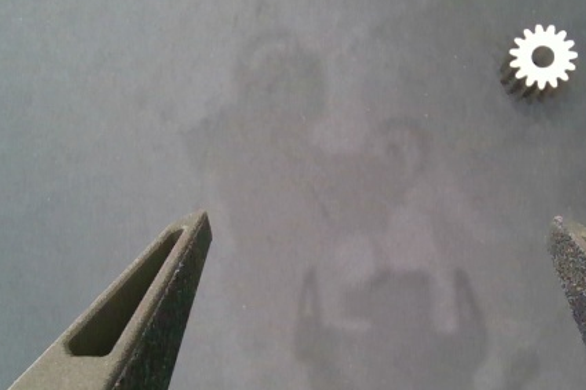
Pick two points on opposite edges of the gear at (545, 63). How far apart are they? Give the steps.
Real span ≈ 3.9 cm
Opposite edges: (511, 50), (567, 72)
Span in the image = √((567 - 511)² + (72 - 50)²) = 60 px
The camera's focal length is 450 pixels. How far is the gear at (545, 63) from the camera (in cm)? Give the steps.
Distance from the camera = focal length × real span / span in the image = 450 × 3.9 / 60 = 29.2 cm
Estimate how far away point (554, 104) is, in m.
0.311
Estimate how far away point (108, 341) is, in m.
0.086
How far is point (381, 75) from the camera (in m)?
0.321
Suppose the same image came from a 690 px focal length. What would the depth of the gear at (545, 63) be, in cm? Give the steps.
Distance from the camera = focal length × real span / span in the image = 690 × 3.9 / 60 = 44.9 cm
